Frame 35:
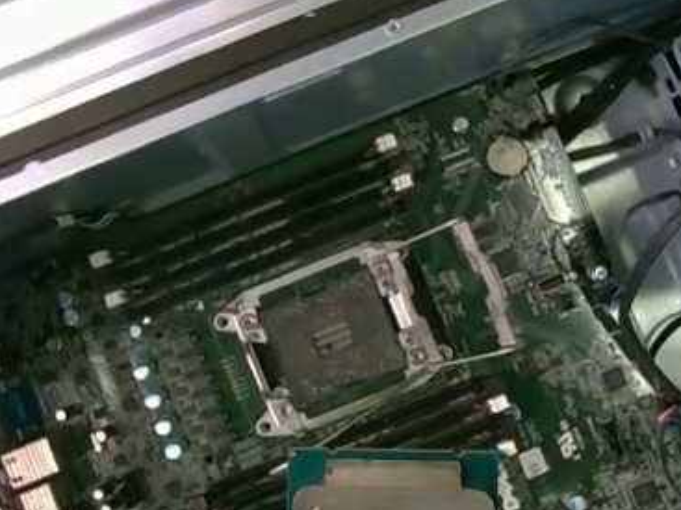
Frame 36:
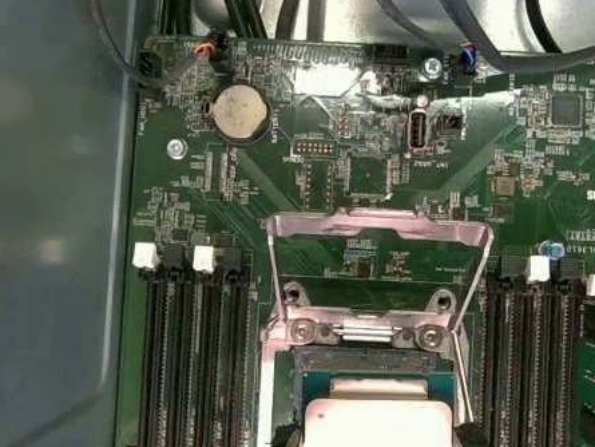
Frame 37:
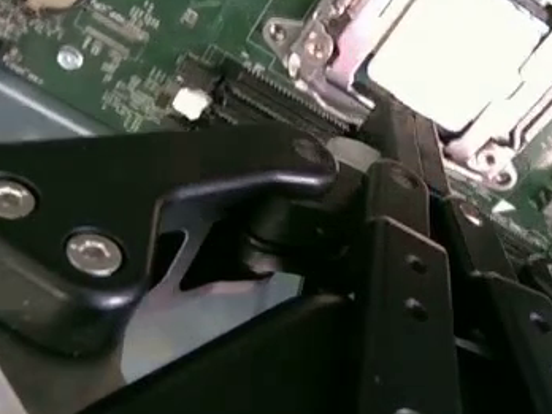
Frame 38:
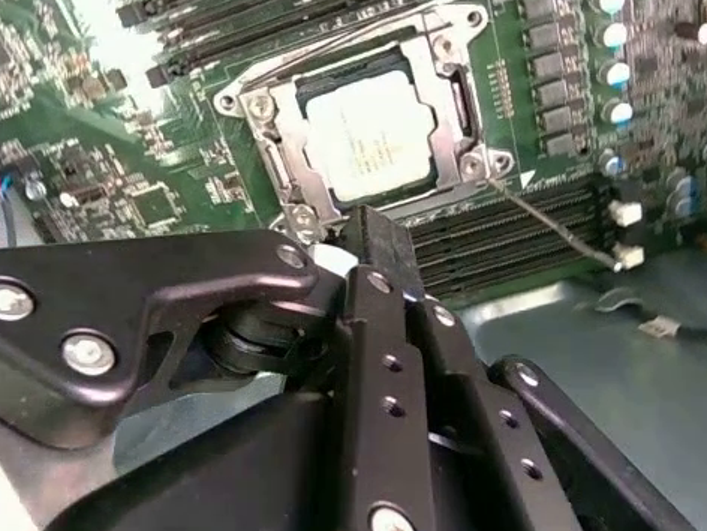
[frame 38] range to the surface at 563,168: 24.3 cm
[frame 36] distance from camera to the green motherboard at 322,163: 19.9 cm
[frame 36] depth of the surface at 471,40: 16.7 cm
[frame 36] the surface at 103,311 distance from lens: 19.3 cm
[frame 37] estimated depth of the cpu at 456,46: 18.5 cm
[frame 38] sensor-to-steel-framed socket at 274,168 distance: 23.1 cm
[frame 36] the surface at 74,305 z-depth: 17.3 cm
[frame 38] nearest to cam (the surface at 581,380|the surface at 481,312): the surface at 581,380
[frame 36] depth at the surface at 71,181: 16.8 cm
